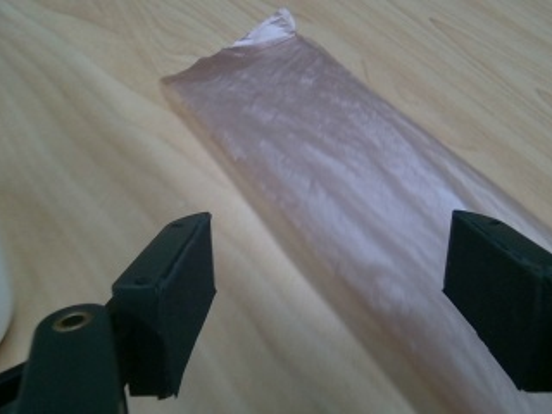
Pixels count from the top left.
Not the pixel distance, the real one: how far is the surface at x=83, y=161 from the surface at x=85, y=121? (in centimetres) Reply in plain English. 2.4 centimeters or so.
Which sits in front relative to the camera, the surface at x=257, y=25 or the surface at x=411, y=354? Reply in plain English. The surface at x=411, y=354 is nearer the lens.
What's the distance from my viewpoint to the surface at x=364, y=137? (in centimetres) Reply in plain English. Its depth is about 17.2 centimeters.
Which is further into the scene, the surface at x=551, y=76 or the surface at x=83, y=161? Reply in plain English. The surface at x=551, y=76 is the farther one.
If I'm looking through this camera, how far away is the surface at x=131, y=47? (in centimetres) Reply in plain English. 20.6 centimeters from the camera.
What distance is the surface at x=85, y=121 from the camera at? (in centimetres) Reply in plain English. 17.8 centimeters.
